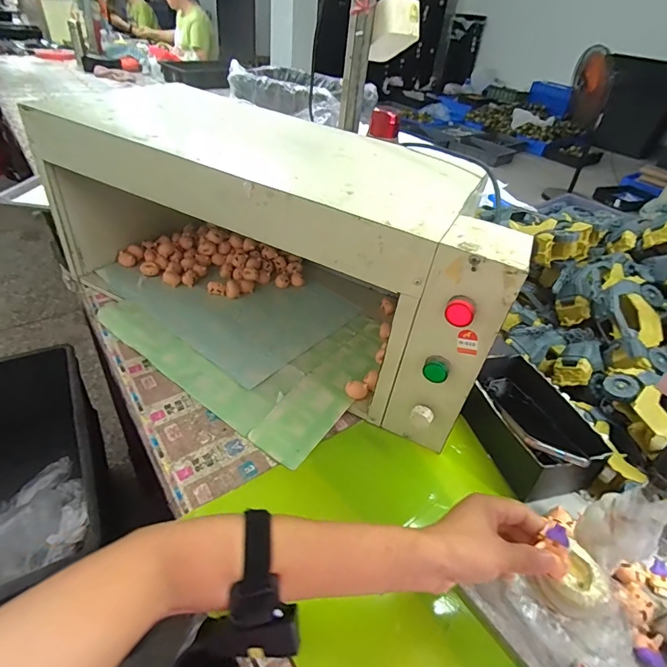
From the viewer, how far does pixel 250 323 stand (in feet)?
2.224

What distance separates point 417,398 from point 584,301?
0.356m

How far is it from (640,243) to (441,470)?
0.547m

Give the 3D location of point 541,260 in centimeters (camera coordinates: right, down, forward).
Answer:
(35.0, -12.4, 68.8)

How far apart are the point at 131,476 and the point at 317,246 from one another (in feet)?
3.567

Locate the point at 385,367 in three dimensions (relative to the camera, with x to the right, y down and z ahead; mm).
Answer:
(63, 40, 494)

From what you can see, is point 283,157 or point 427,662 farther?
point 283,157

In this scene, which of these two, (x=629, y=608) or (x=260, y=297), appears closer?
(x=629, y=608)

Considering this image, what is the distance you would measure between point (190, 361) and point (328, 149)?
35.6 centimetres

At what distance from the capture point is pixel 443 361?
452 millimetres

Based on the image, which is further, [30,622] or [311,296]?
[311,296]

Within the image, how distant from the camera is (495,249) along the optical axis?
1.259 feet

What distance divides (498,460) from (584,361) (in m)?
0.200

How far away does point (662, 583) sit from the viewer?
0.433 m

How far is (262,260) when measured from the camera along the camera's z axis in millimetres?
776

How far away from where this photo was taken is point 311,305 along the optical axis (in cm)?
72.4

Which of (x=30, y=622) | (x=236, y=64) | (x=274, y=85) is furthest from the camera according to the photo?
(x=236, y=64)

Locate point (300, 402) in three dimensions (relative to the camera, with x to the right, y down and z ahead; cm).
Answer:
(-4.4, 9.2, 56.2)

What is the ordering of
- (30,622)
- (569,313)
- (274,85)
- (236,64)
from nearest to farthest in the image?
(30,622) < (569,313) < (274,85) < (236,64)

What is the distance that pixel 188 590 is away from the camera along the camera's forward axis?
0.296 meters

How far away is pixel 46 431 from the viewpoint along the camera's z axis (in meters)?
1.048

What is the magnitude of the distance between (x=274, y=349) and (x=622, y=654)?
19.96 inches

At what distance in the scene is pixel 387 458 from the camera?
21.25 inches
